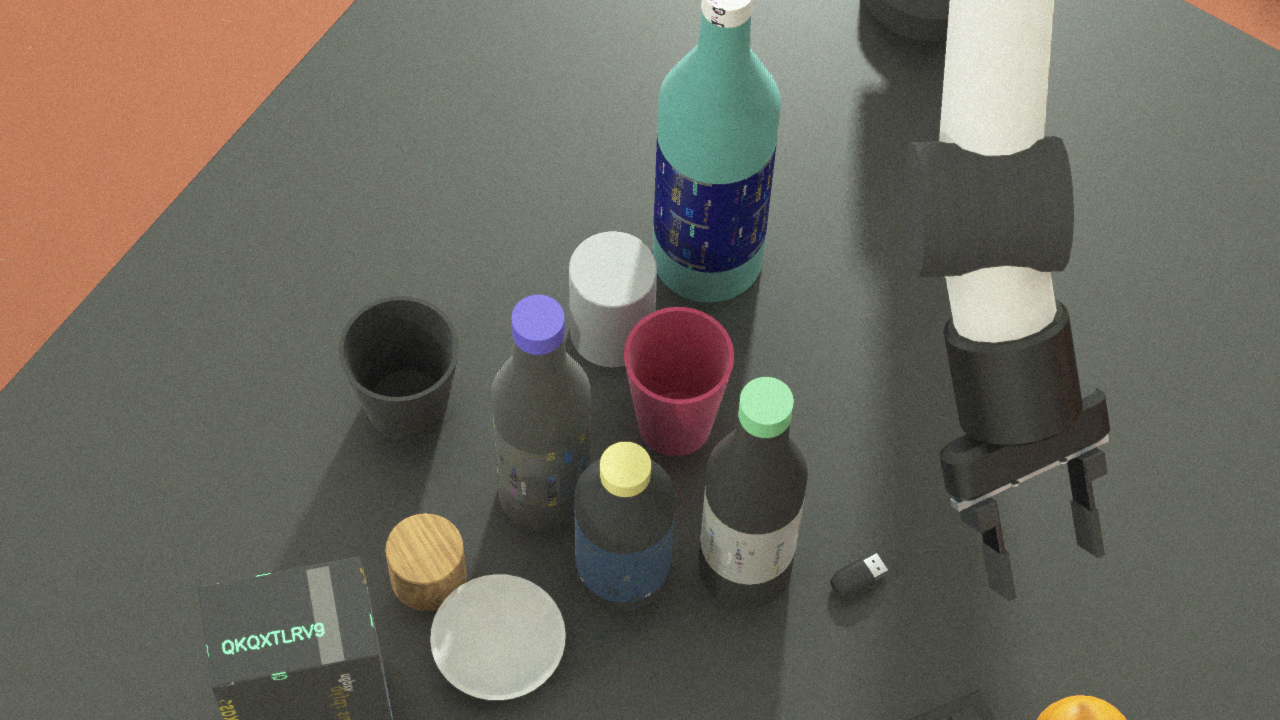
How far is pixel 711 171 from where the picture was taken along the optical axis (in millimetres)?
1557

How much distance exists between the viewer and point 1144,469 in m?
1.647

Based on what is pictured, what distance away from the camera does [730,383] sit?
1.673 meters

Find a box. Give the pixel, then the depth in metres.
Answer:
(295, 645), 1.400 metres

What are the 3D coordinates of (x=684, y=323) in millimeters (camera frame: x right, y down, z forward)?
(28, -23, 1600)

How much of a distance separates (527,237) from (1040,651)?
0.447m

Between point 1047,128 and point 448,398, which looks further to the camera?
point 1047,128

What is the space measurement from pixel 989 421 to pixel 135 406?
0.581 meters

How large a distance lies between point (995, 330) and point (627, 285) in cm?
29.9

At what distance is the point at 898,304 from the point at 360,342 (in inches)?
14.42

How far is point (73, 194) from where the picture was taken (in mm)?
2471

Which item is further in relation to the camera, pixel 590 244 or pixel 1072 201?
pixel 590 244

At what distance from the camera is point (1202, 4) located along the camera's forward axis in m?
2.602

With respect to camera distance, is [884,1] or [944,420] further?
[884,1]

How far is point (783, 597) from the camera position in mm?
1600

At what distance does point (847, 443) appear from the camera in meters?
1.653

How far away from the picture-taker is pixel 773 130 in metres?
1.551

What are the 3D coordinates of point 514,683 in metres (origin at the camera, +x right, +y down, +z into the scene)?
(-0.078, 0.201, 1.563)
